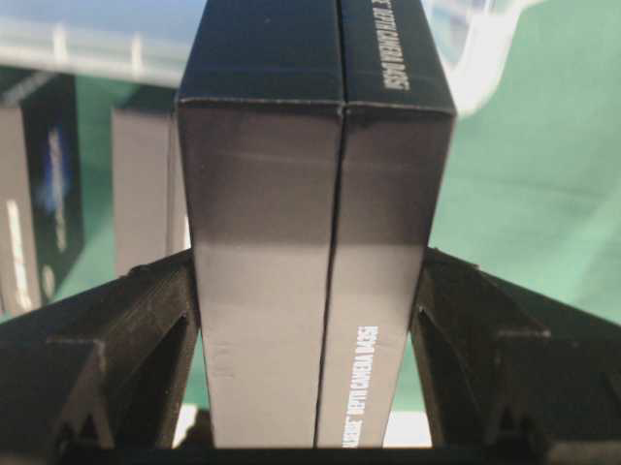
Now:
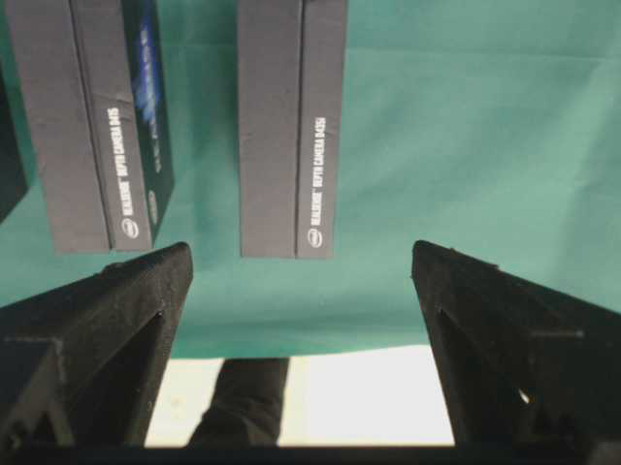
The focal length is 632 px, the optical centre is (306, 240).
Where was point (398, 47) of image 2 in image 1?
hidden
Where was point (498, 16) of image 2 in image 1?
[523, 156]
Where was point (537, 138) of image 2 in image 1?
[542, 257]
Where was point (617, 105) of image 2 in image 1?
[615, 238]
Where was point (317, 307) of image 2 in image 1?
hidden
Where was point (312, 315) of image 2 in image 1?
hidden
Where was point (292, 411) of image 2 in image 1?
hidden
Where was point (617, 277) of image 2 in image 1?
hidden
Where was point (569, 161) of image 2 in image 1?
[567, 279]
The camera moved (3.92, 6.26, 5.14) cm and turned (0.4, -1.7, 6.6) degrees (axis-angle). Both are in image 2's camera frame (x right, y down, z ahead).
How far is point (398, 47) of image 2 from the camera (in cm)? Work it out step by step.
Same point in image 1: hidden, so can't triangulate
Depth by eye ≈ 39.0 cm
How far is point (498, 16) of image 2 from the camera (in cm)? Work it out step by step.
Same point in image 1: (523, 156)
Lens distortion: small
Without the rotation = (523, 156) rotated by (-0.4, 1.7, -6.6) degrees = (533, 134)
Shift in y = 134 − 16 = 118 px
Pixels from centre = 134 − 240 = -106 px
Depth = (focal length × move down − pixels from centre × move ahead) / shift = (632 × 6.26 − (-106) × 5.14) / 118 = (3956.32 − (-544.84)) / 118 = 4501.16 / 118 = 38.1 cm
